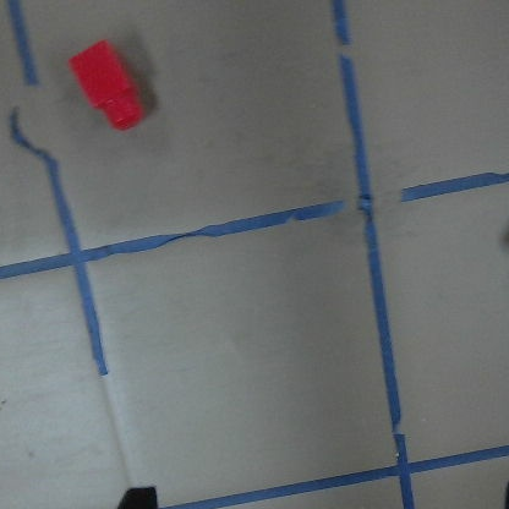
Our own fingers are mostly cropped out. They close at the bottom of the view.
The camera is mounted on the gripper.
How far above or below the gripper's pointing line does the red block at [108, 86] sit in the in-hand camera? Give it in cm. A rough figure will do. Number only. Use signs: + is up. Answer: 18
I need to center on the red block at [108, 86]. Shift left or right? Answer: left
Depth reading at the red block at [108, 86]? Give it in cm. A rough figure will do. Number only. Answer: 41
